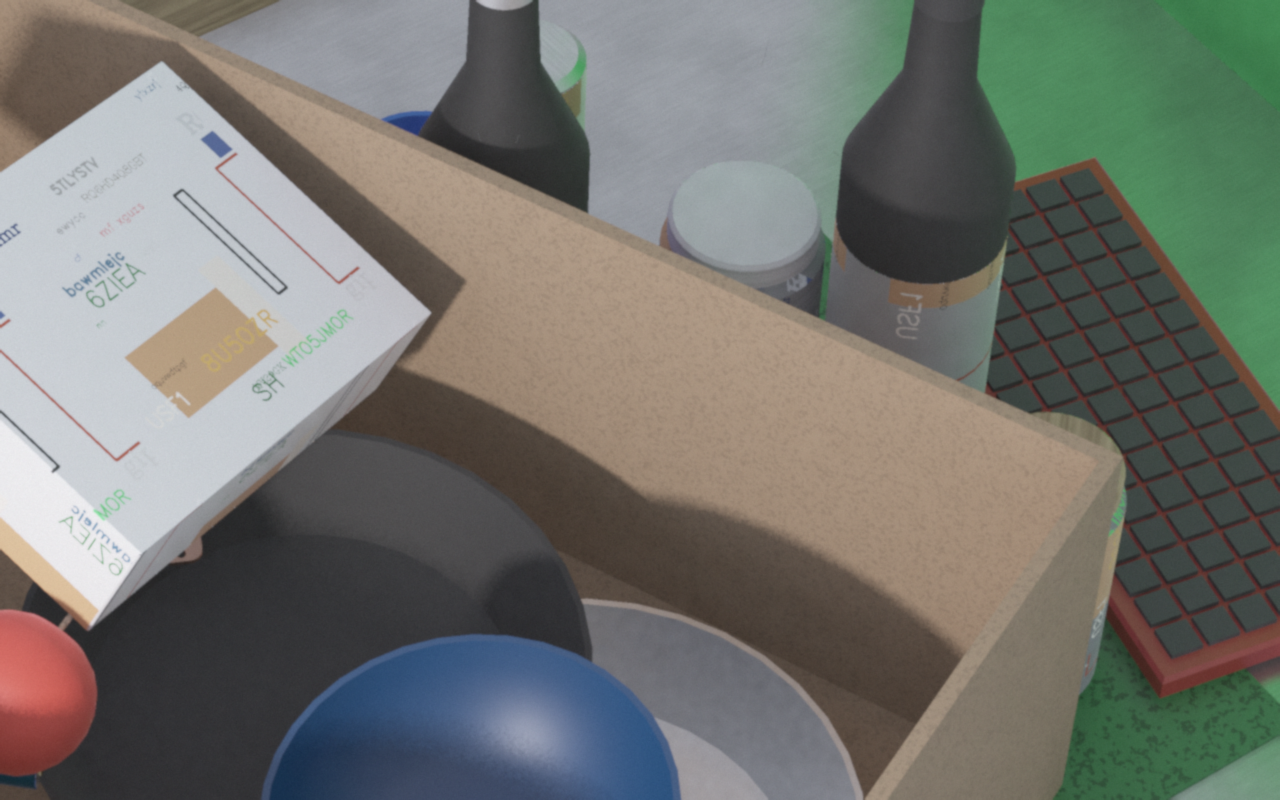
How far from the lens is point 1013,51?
2.085 m

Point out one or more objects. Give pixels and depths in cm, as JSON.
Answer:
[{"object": "box", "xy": [166, 337], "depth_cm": 164.6}]

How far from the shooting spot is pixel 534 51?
1705 millimetres

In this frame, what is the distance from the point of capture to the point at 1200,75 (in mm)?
2078

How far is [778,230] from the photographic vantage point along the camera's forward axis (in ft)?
5.943

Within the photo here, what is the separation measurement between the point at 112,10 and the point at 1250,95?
62.0 centimetres

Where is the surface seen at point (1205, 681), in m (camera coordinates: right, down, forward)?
(0.252, 0.125, 1.814)

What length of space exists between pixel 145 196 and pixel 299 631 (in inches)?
7.87

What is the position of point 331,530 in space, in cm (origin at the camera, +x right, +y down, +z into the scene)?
(-13.4, 5.7, 177.0)

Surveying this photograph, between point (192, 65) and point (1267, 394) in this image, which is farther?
point (1267, 394)

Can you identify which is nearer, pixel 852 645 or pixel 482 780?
pixel 482 780

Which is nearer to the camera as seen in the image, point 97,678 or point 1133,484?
point 97,678

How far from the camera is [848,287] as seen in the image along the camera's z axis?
5.882 ft

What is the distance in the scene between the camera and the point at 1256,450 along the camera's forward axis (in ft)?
6.188

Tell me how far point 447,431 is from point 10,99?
0.249 meters

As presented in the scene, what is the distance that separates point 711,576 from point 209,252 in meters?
0.277

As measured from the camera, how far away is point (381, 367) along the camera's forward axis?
5.664 ft

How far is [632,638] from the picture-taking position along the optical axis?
1.777m
